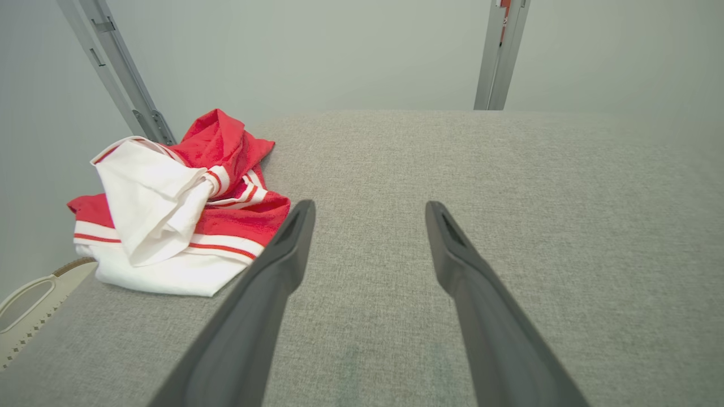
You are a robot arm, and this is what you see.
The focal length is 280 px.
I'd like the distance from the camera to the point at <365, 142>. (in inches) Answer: ~13.0 inches
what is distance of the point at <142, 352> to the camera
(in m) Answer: ~0.166 metres
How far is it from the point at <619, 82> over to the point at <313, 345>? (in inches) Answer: ~32.3 inches
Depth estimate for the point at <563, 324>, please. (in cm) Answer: ~15.6 centimetres
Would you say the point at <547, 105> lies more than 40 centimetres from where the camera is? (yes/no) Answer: yes
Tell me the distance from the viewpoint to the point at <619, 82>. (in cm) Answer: ~59.8 centimetres
